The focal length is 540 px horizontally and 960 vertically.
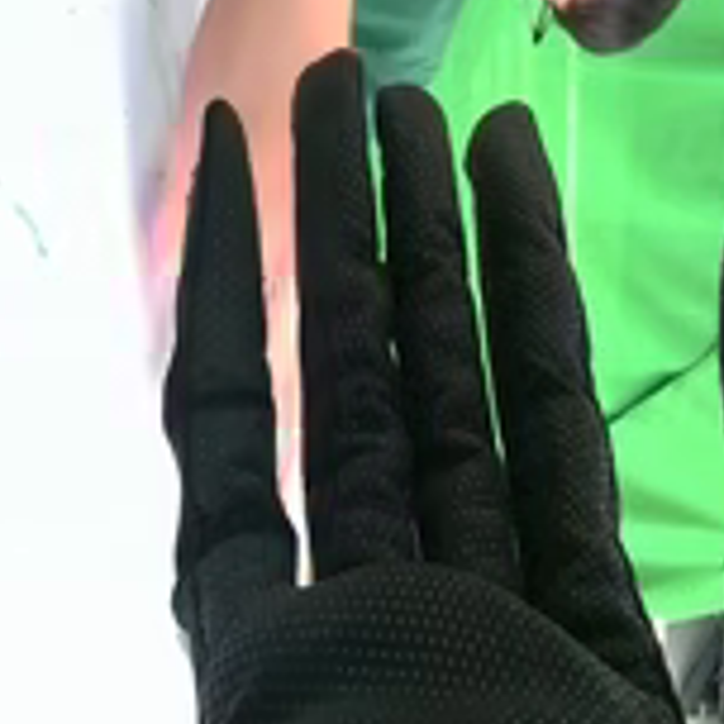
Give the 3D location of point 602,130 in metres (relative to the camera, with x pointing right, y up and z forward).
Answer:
(0.591, 0.320, 1.260)

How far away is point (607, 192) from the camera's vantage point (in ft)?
4.16

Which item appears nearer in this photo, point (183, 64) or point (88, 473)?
point (88, 473)

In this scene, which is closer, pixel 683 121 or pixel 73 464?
pixel 73 464

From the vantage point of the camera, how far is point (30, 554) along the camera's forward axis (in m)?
0.17

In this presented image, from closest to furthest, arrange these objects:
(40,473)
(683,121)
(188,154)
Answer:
(40,473)
(188,154)
(683,121)

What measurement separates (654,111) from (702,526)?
24.19 inches

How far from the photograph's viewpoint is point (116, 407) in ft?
0.69

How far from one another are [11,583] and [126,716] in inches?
2.46

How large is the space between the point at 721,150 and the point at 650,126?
18.1 centimetres

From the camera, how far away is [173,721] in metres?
0.24

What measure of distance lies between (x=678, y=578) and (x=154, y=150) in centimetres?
147.5

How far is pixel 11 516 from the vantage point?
0.17 meters

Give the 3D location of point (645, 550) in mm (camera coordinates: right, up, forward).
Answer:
(738, -276, 1330)

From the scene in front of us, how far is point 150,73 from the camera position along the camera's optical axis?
0.794 ft

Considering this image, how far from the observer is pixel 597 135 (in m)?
1.26

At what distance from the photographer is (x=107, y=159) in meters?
0.21

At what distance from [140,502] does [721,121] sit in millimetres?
1435

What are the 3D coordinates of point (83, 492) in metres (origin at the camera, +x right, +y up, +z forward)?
(-0.094, -0.025, 0.194)

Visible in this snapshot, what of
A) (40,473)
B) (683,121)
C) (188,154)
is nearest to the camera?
(40,473)

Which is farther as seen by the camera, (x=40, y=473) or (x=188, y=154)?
(x=188, y=154)

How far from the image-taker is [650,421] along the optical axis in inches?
51.08

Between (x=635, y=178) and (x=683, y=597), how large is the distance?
63.5cm
